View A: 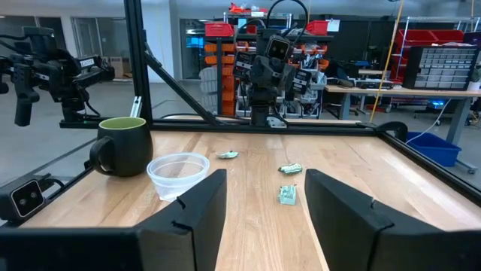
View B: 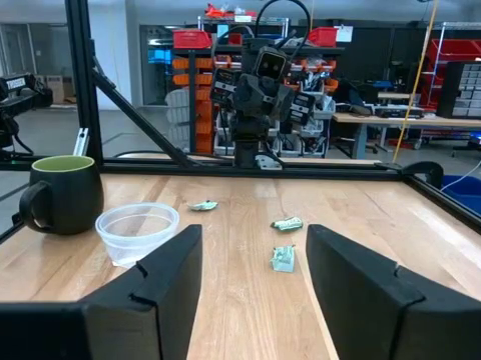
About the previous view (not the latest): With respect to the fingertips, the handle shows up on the left side of the frame.
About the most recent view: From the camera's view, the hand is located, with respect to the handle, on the right.
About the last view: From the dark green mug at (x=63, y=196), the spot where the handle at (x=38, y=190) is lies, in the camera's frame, 22 millimeters left, 9 millimeters up and 22 millimeters back.
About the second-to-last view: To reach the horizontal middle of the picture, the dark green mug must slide right.
